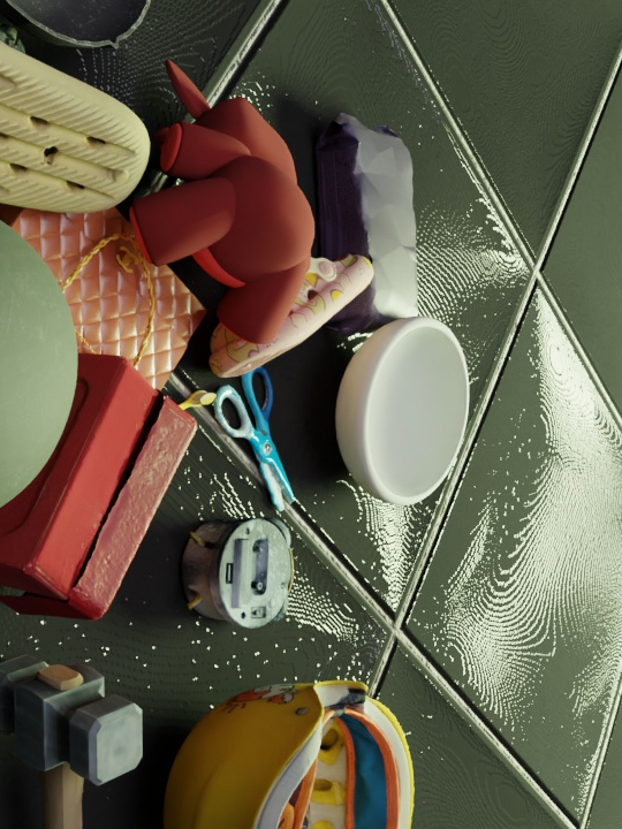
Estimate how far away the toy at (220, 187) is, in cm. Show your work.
Opposite edges: (242, 97), (243, 340)
True span across the line of sight ~ 18.5 cm
Apparent span = sqrt((243 - 242)**2 + (340 - 97)**2) = 243 px
Focal length ~ 1060 px
Depth = focal length * true span / apparent span = 1060 * 18.5 / 243 = 80.7 cm
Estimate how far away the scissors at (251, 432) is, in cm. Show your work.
Opposite edges: (250, 371), (279, 512)
True span across the line of sight ~ 12.6 cm
Apparent span = sqrt((279 - 250)**2 + (512 - 371)**2) = 144 px
Depth = focal length * true span / apparent span = 1060 * 12.6 / 144 = 92.8 cm
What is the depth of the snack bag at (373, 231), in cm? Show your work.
Opposite edges: (347, 113), (354, 334)
True span across the line of sight ~ 20.8 cm
Apparent span = sqrt((354 - 347)**2 + (334 - 113)**2) = 221 px
Depth = focal length * true span / apparent span = 1060 * 20.8 / 221 = 99.8 cm
